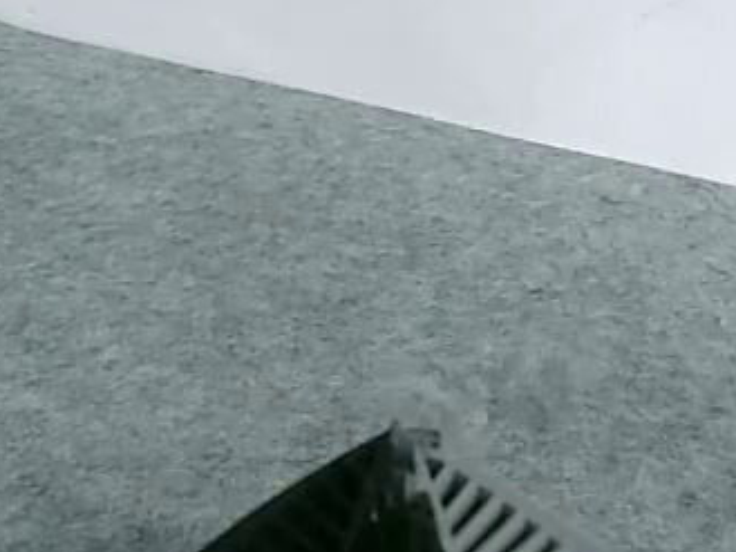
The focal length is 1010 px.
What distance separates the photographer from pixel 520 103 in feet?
1.502

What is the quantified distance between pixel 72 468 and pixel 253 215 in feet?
0.460

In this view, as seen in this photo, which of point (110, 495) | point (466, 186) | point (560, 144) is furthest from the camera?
point (560, 144)

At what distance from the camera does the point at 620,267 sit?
383 millimetres

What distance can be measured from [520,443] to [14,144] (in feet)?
0.823

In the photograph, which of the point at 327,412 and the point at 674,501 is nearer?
the point at 674,501

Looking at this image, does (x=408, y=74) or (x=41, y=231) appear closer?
(x=41, y=231)

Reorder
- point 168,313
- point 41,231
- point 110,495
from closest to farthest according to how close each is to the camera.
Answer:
point 110,495 → point 168,313 → point 41,231

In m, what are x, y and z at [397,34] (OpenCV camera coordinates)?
(0.013, -0.109, 0.460)

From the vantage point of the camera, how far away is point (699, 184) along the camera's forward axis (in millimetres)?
440

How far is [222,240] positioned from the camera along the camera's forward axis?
38.0cm

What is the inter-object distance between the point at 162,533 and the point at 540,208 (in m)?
0.216

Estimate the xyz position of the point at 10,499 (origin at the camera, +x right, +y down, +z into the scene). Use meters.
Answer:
(-0.094, 0.059, 0.274)

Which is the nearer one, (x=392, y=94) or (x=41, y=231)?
(x=41, y=231)

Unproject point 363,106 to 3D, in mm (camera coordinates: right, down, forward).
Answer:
(-2, -80, 481)

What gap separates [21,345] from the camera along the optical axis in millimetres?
325

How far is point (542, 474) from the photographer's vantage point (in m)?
0.290

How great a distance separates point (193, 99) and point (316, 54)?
6.0cm

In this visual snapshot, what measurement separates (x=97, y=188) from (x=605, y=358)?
0.206m

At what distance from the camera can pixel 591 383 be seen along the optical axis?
325 millimetres

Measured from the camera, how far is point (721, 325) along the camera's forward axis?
1.167 feet

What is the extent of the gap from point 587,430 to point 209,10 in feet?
0.937

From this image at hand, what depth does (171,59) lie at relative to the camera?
0.506 m
